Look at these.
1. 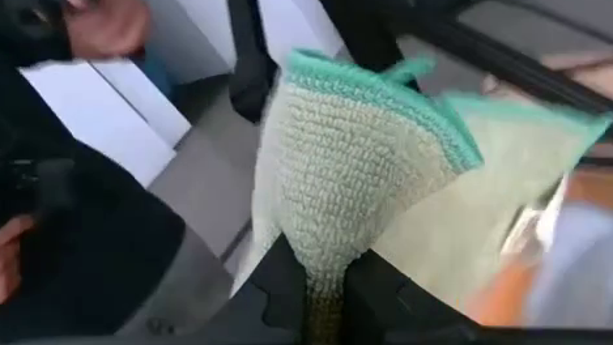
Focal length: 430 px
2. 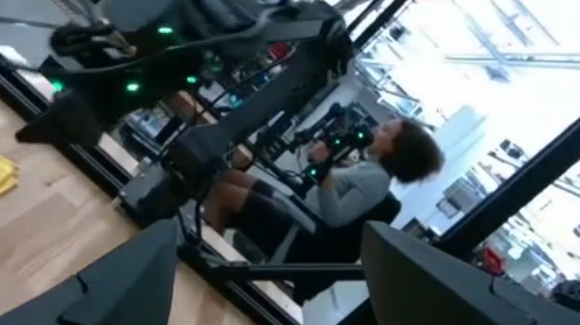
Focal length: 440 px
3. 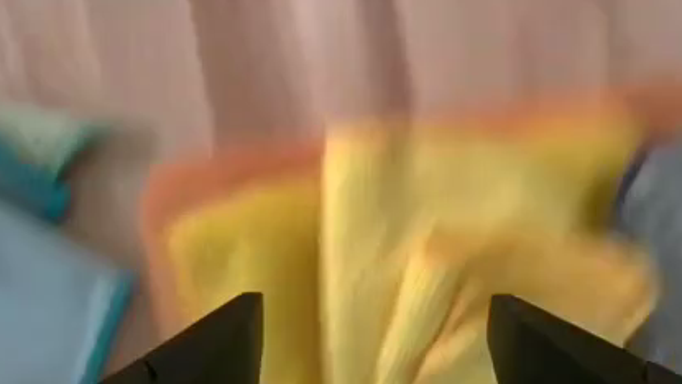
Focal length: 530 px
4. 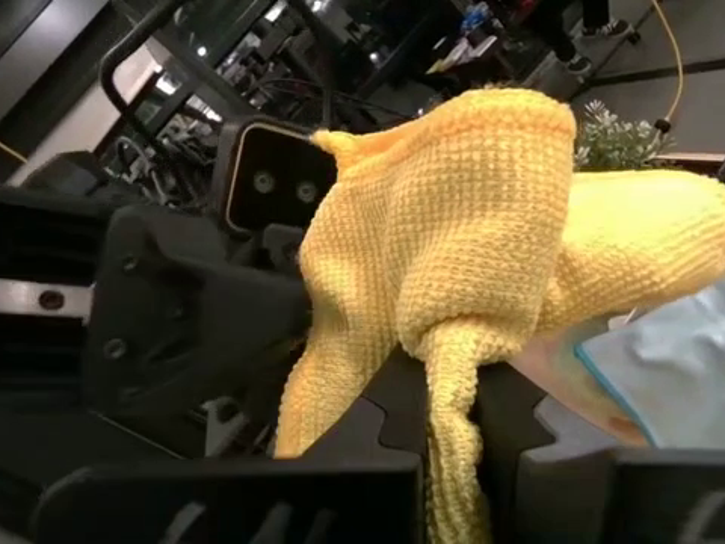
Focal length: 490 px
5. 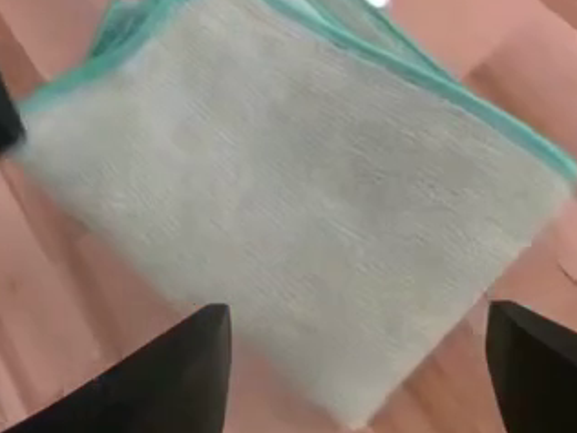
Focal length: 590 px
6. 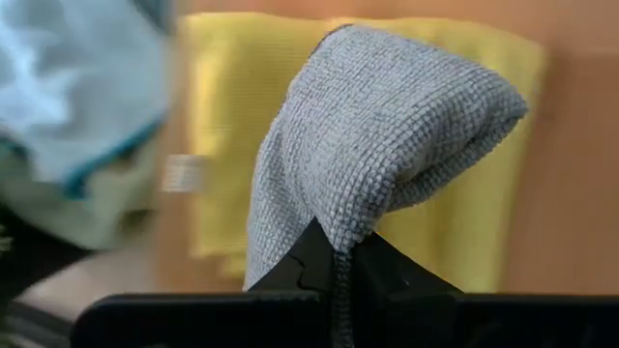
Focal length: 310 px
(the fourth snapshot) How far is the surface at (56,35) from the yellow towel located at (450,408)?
344.1 cm
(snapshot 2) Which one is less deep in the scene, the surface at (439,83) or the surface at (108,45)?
The surface at (108,45), by the look of it.
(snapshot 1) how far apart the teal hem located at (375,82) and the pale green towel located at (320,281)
That's roughly 4.3 cm.
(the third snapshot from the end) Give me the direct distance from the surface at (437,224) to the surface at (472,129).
It's about 2.0 cm.
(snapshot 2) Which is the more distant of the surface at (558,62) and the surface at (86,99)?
The surface at (558,62), I'd say.
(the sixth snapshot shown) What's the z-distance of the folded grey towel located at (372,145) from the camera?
I'd say 8.2 cm.
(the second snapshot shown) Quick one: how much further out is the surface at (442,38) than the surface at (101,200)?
380.4 cm.
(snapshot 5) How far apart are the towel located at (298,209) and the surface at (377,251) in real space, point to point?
Around 3.5 cm.
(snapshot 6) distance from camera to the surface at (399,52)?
The surface at (399,52) sits about 9.6 cm away.
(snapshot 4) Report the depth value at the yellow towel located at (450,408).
It's about 7.7 cm away.
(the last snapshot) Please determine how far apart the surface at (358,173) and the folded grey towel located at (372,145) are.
I'd say 0.8 cm.
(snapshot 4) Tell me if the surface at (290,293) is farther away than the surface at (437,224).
Yes.
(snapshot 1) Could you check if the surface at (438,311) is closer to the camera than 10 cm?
Yes.
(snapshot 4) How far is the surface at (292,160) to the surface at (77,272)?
Estimated: 7.0 cm.
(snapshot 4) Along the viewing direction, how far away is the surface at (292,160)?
Looks like 15.7 cm.
